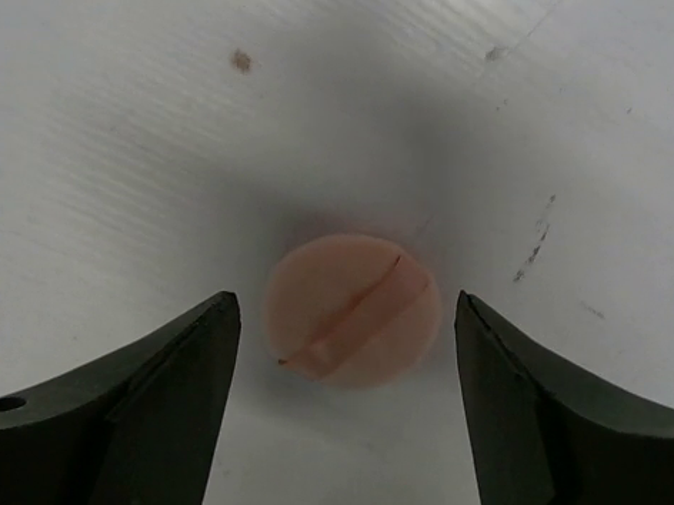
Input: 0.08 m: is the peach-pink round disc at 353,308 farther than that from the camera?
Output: Yes.
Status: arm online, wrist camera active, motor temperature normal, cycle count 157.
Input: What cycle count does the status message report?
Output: The status message reports a cycle count of 157.
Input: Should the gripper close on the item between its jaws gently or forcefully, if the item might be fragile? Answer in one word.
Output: Gently
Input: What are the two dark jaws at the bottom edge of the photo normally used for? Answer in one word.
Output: Gripping
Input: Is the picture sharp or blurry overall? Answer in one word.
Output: Blurry
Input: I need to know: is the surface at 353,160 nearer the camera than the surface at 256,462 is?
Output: Yes.
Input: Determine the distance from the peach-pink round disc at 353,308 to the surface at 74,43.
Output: 0.114 m.
